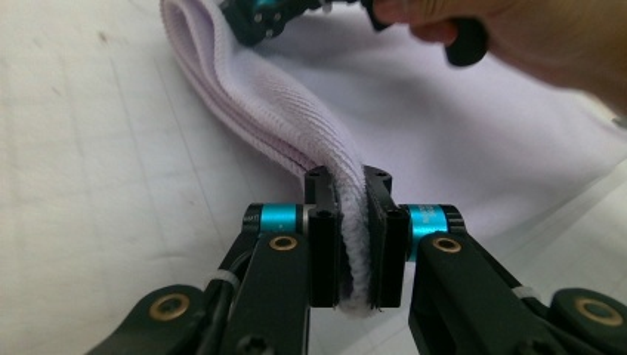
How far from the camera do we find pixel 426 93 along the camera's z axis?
0.822 feet

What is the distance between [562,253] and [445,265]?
0.641 feet

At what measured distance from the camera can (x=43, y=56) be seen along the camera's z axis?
14.4cm

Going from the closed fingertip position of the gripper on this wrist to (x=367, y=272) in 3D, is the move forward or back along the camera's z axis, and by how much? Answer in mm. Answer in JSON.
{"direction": "back", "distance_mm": 28}

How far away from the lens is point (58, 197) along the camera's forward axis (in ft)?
0.38

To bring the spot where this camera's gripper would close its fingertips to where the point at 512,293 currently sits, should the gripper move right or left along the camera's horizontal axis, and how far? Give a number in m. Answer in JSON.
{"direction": "right", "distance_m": 0.025}

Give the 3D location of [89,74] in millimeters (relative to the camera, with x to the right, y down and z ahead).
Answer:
(-105, -48, 148)

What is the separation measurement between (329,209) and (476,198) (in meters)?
0.16

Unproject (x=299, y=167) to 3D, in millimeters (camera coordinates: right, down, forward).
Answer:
(-5, -3, 117)

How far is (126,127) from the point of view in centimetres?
14.0

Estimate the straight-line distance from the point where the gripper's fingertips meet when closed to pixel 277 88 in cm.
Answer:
4.8

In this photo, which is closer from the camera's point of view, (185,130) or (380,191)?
(380,191)

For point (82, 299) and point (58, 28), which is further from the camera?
point (58, 28)

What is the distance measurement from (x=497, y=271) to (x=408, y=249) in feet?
0.06

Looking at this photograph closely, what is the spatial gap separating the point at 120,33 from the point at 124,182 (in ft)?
0.31

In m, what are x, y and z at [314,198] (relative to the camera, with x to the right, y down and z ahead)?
(0.000, 0.006, 0.092)

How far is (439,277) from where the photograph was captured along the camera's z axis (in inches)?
2.39

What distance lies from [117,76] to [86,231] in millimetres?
81

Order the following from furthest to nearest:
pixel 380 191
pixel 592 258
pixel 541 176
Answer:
pixel 541 176
pixel 592 258
pixel 380 191

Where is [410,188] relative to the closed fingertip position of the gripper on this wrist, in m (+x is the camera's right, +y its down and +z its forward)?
(0.046, -0.001, 0.072)

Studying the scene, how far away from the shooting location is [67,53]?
5.90 inches

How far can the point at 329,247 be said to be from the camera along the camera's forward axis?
76 millimetres

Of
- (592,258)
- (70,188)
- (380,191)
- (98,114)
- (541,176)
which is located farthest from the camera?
(541,176)

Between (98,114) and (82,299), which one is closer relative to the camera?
(82,299)

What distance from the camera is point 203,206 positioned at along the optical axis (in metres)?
0.13

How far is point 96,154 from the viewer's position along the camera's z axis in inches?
5.05

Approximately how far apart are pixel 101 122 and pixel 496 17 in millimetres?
183
